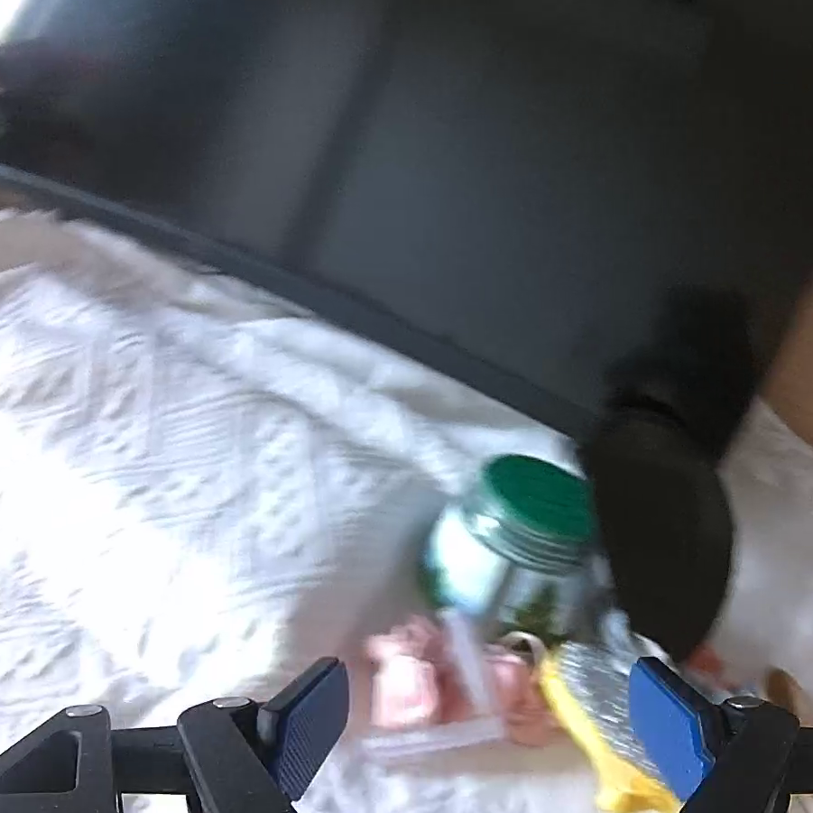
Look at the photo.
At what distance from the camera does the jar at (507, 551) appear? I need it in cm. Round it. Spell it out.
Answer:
Twenty-nine centimetres
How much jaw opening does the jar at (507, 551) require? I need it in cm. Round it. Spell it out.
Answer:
Eight centimetres
